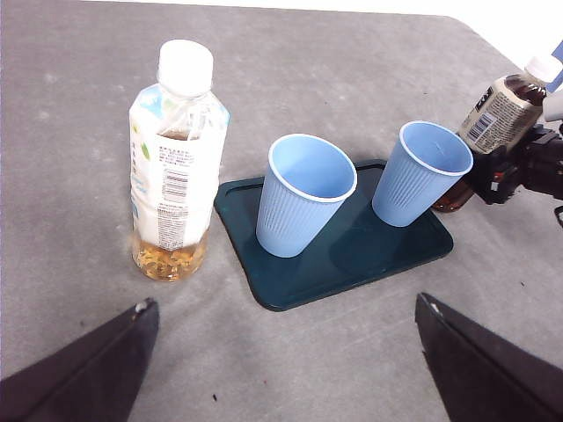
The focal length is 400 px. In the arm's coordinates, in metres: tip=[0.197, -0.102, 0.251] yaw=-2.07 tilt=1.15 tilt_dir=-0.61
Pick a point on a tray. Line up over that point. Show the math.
Tray: at (353, 256)
Going straight down, the gripper lands: below the picture
Offset right in the picture: about 0.123 m
Offset up in the picture: about 0.207 m
Picture right, in the arm's axes = (cos(yaw), sin(yaw)) = (cos(-2.07), sin(-2.07)) = (-0.479, -0.878)
Picture up, in the arm's axes = (-sin(yaw), cos(yaw)) = (0.878, -0.479)
Move = offset right * picture right + offset up * picture up = 0.123 * (-0.479, -0.878) + 0.207 * (0.878, -0.479) = (0.123, -0.207) m
Target = tip + move = (0.197, -0.102) + (0.123, -0.207) = (0.320, -0.309) m
Length of the move = sqrt(0.123^2 + (-0.207)^2) = 0.241 m
Lined up to begin with (within 0.02 m)? 0.241 >= 0.02, so no
